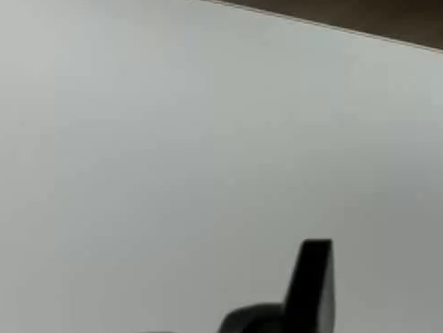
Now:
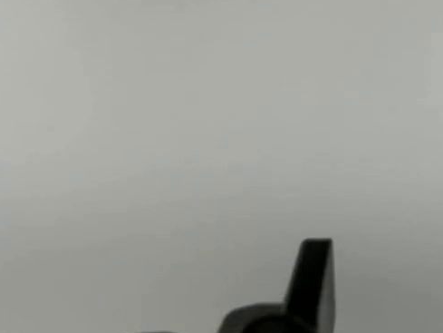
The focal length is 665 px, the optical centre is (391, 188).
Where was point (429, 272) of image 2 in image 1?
out of view
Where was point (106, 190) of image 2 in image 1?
[7, 304]
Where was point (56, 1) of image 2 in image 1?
out of view
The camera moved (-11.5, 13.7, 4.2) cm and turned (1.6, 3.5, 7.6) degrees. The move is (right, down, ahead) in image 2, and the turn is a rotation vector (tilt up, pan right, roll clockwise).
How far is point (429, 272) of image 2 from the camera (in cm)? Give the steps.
Match in image 1: out of view, so can't triangulate
Estimated depth ≈ 44.8 cm
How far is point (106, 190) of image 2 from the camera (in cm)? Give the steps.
Match in image 1: (7, 304)
Lens distortion: small
Corrected for the turn = (7, 304) rotated by (-1.6, -3.5, -7.6) degrees = (-31, 383)
Shift in y = 383 - 190 = 193 px
Pixels from centre = 383 - 188 = 195 px
Depth = (focal length · move down - pixels from centre · move ahead) / shift = (665 · 13.7 - 195 · 4.2) / 193 = (9110.5 - 819) / 193 = 8291.5 / 193 = 43.0 cm
